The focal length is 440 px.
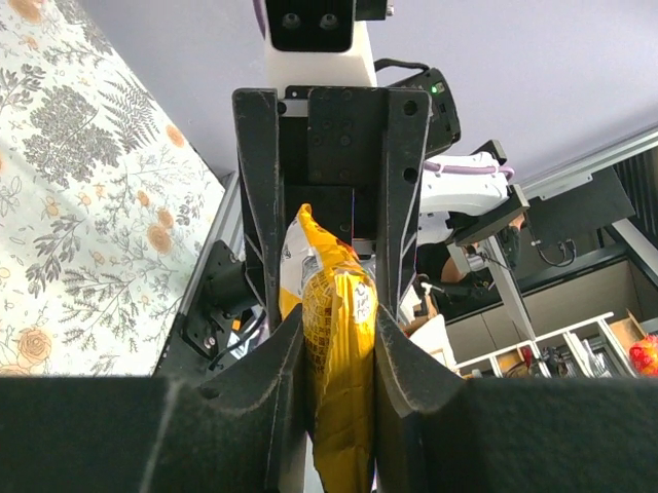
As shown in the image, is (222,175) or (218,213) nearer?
(218,213)

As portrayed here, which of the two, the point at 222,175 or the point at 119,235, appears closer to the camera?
the point at 119,235

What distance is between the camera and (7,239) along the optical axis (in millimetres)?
385

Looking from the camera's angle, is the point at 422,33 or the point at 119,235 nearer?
the point at 119,235

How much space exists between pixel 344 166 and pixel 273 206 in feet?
0.171

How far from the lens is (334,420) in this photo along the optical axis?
0.103m

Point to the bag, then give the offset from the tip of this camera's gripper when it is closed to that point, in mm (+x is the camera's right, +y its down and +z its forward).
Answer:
[343, 308], offset (-1, -5, -42)

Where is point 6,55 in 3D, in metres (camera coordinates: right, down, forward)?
(-0.332, -0.197, 0.469)

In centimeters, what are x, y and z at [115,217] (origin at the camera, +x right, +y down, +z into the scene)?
(-24.3, -3.3, 51.4)

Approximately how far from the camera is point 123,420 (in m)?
0.032

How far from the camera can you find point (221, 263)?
0.655 meters

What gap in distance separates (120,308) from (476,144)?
65.6 centimetres

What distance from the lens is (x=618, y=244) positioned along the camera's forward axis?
193.49 inches

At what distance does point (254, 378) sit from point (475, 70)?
772 millimetres

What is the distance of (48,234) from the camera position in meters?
0.424

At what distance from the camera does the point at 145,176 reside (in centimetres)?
59.6

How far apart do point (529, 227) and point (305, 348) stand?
102.1cm

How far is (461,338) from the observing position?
4.721 metres
